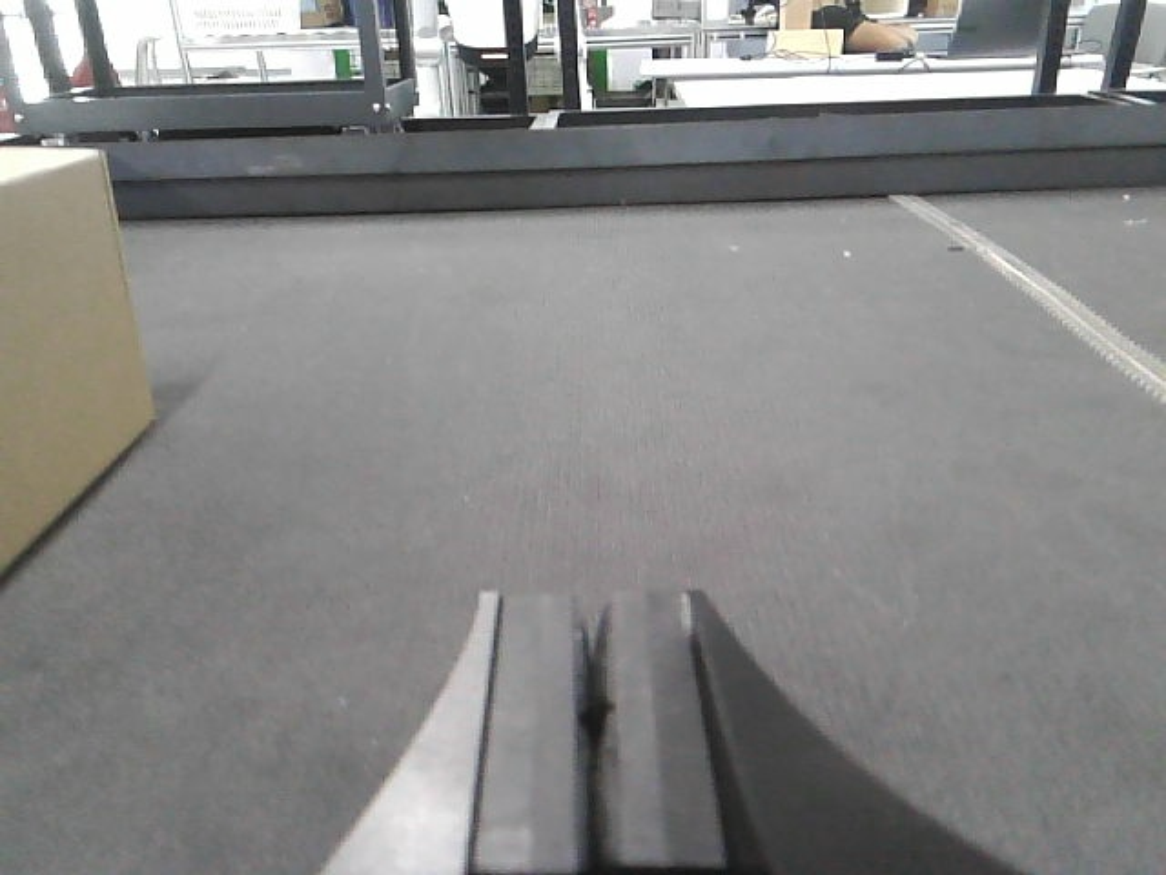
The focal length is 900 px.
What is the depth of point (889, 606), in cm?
34.3
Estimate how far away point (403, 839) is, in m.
0.07
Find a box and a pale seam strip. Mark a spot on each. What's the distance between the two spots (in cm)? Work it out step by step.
Box: at (64, 338), depth: about 41.9 cm
Pale seam strip: at (1057, 303), depth: about 63.1 cm
Offset in the image plane: about 57.0 cm
Depth offset = 63.1 - 41.9 = 21.2 cm
Straight-line distance = sqrt(offset in the image plane^2 + depth offset^2) = sqrt(57.0^2 + 21.2^2) = 60.8 cm
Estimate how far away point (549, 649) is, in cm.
10.0
